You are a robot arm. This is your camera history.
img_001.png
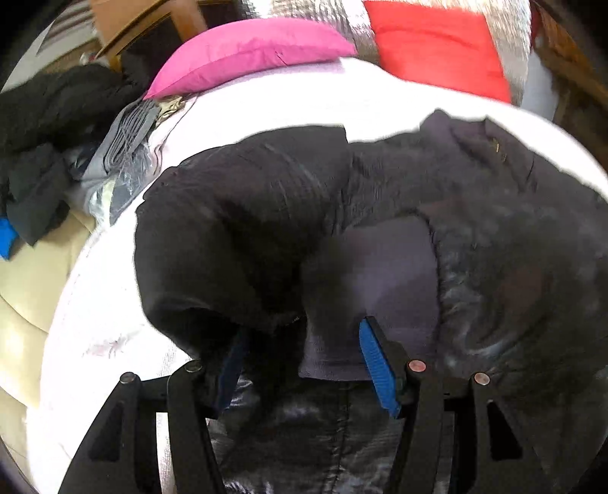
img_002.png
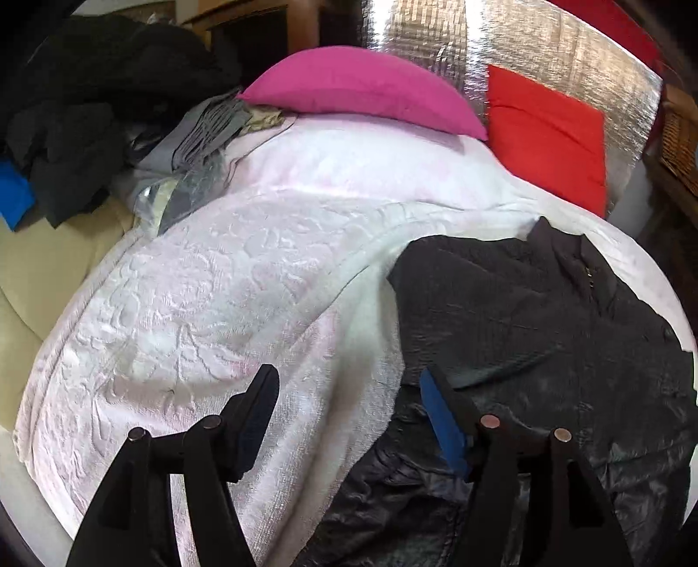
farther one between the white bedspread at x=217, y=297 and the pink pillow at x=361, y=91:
the pink pillow
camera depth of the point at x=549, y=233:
29.2cm
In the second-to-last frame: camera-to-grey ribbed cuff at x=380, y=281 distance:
12.2cm
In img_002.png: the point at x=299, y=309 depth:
22.5cm
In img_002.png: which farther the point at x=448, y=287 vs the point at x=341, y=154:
the point at x=341, y=154
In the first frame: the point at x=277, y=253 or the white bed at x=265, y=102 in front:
the point at x=277, y=253
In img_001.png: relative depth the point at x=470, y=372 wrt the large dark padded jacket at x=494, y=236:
-3.4cm
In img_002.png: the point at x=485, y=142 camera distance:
52.5cm
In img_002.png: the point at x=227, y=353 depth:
20.3cm
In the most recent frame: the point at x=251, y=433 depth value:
7.8cm
